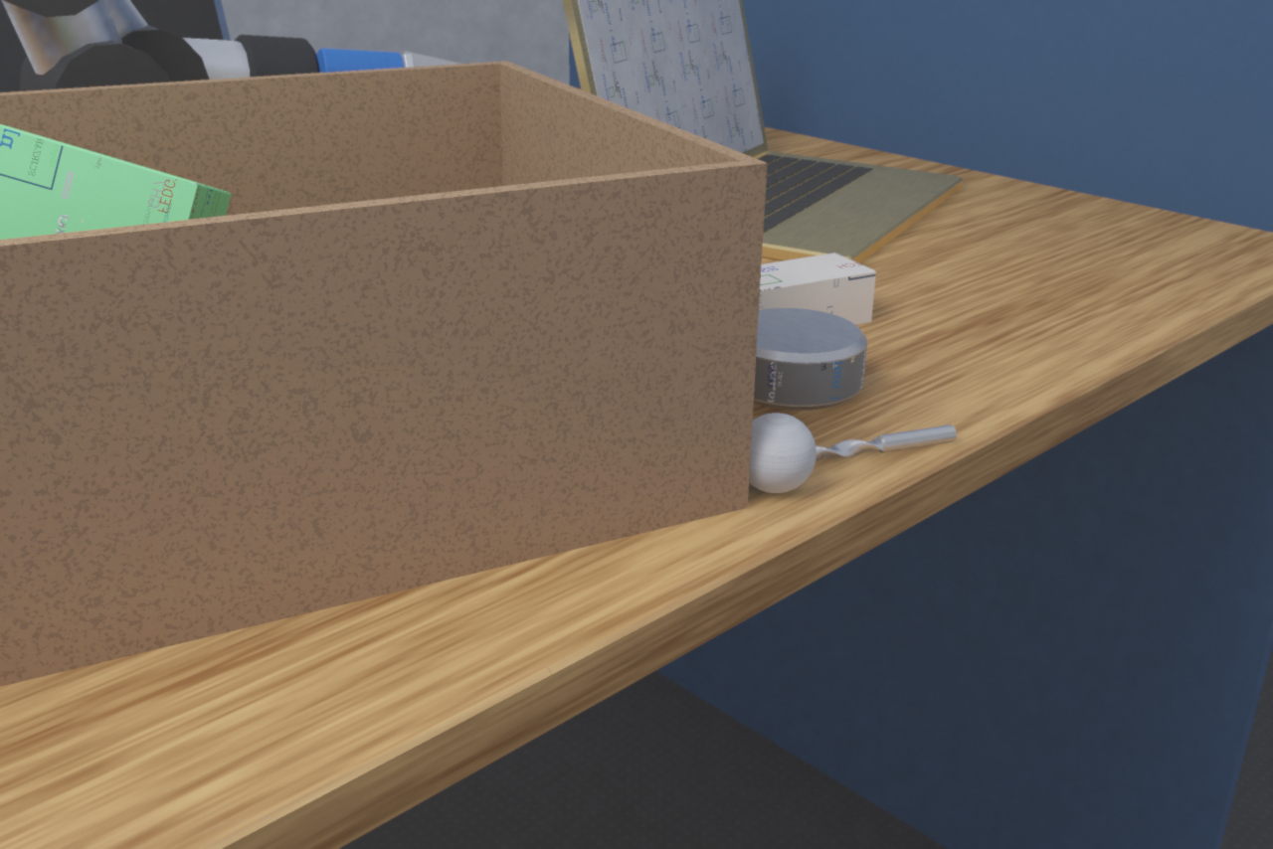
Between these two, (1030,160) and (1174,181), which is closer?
(1174,181)

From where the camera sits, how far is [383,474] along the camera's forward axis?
0.536m

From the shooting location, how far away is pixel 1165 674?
4.254 feet

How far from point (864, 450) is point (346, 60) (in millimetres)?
481

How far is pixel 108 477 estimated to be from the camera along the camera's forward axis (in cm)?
48.3

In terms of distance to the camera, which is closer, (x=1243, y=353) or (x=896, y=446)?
(x=896, y=446)

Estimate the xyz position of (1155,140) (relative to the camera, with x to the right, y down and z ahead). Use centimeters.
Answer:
(46.1, -25.2, 115.4)

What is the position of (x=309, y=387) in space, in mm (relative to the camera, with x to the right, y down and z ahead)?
(-127, -15, 506)

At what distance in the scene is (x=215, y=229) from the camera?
0.467 metres

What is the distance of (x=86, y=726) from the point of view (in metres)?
0.474

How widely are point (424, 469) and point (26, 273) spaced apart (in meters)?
0.171

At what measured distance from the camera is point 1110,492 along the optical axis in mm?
1284

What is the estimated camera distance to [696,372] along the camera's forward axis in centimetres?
59.0

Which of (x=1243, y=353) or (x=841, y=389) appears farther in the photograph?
(x=1243, y=353)

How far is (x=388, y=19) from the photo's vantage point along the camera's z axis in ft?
12.535

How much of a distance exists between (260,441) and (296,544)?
0.049 metres

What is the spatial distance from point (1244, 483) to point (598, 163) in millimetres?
776
